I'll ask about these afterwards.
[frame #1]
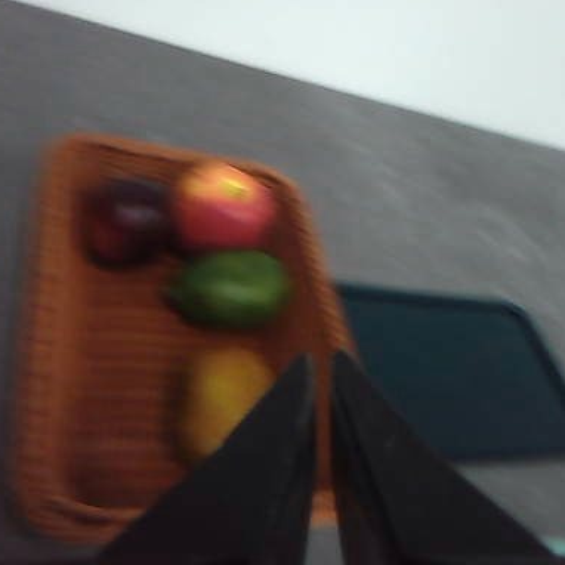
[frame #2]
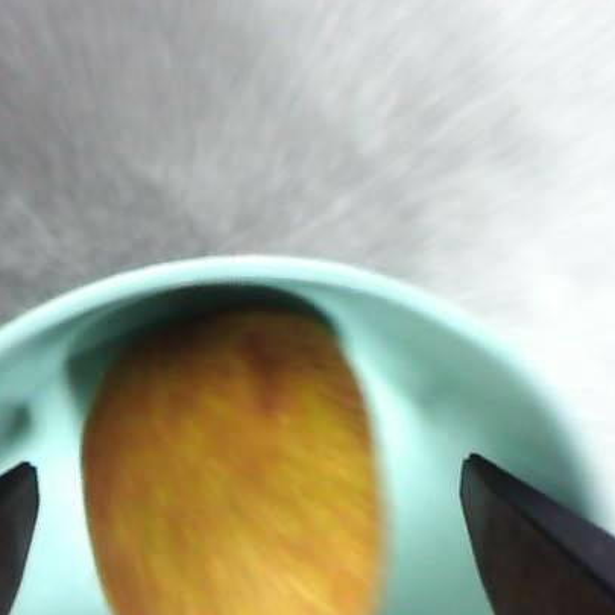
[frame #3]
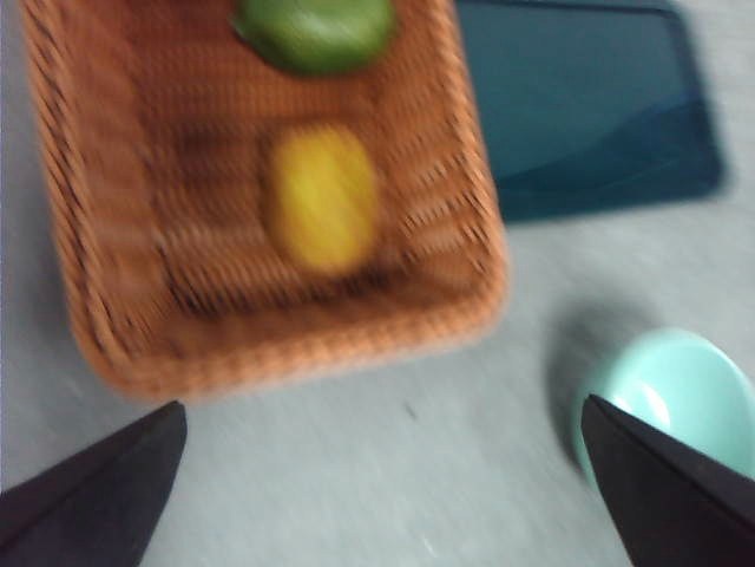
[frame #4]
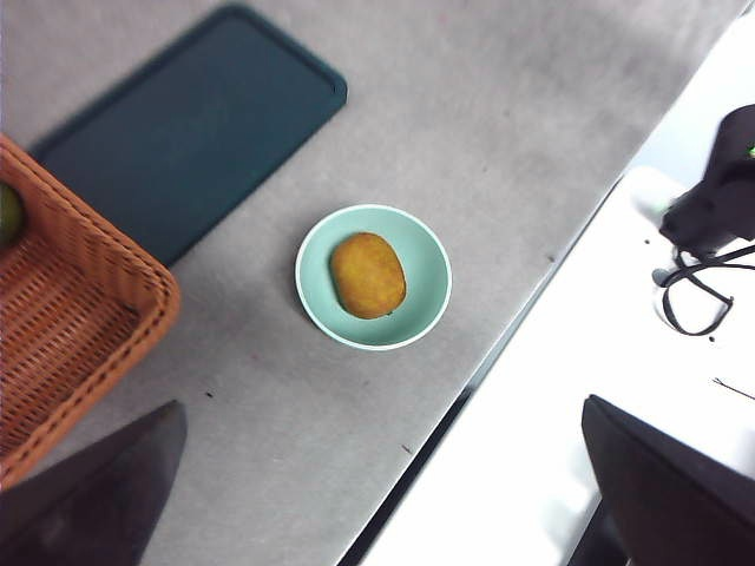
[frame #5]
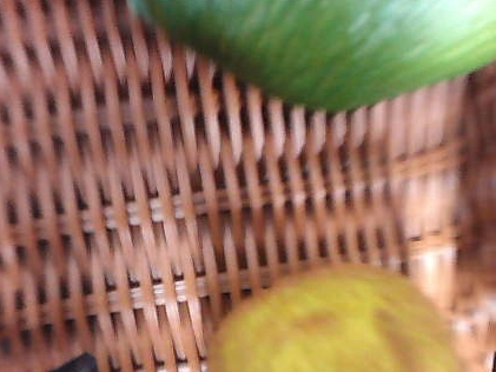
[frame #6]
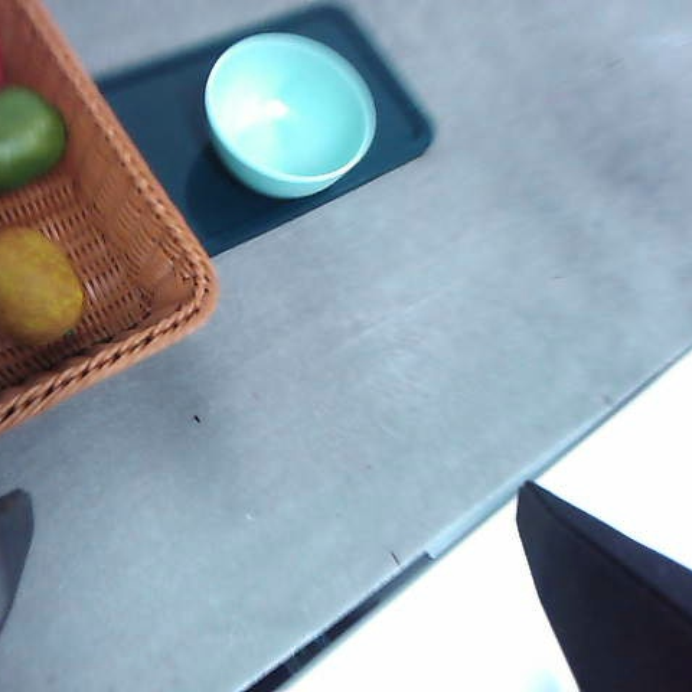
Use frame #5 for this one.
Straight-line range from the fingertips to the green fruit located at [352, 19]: 7.5 cm.
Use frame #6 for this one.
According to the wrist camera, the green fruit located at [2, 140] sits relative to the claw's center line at 4.8 cm up.
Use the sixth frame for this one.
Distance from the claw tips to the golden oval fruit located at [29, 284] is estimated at 29.9 cm.
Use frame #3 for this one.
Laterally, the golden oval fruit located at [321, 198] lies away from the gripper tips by 3.2 cm to the left.
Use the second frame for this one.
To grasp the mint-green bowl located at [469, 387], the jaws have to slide right.
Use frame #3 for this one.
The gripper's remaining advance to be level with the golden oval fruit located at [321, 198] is 14.4 cm.
